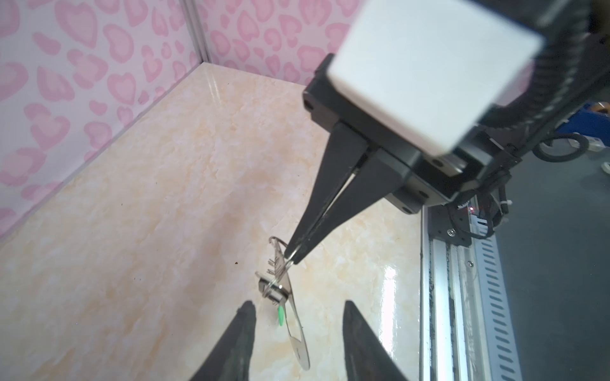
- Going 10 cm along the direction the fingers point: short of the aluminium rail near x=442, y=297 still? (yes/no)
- Yes.
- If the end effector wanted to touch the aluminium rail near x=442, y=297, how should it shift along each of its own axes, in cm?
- 23.9 cm to the right, 21.1 cm down and 17.1 cm forward.
